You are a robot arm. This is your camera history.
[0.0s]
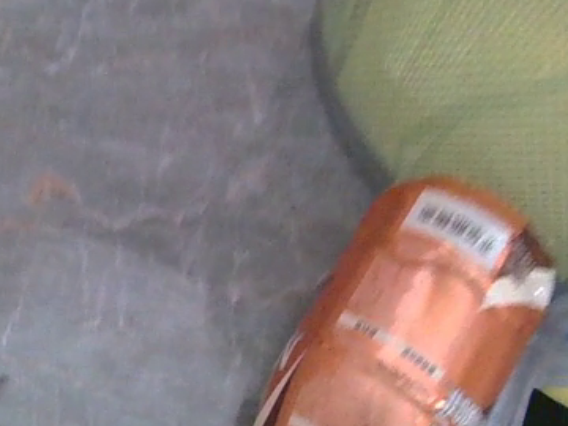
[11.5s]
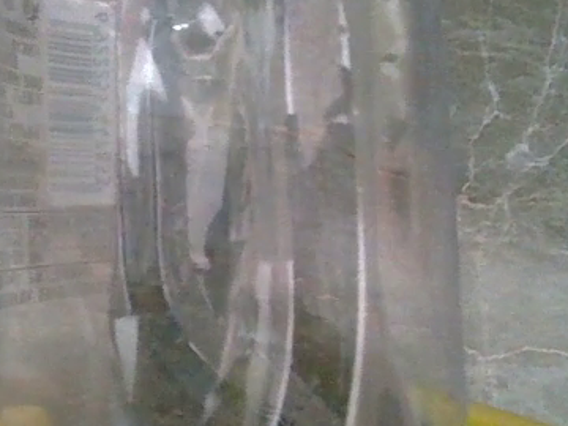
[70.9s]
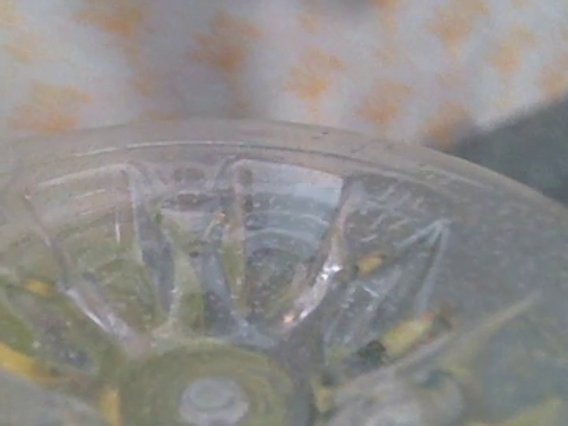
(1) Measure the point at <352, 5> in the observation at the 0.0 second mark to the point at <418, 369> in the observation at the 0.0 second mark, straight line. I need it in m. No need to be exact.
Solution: 0.12 m.
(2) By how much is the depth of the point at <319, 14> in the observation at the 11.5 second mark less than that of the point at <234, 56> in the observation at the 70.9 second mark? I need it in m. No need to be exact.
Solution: 0.38 m.
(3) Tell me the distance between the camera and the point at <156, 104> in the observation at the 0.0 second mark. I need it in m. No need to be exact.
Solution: 0.25 m.
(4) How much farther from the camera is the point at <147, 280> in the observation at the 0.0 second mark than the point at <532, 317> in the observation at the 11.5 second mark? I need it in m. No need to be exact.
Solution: 0.11 m.
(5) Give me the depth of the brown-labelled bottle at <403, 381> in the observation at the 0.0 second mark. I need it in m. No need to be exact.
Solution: 0.17 m.
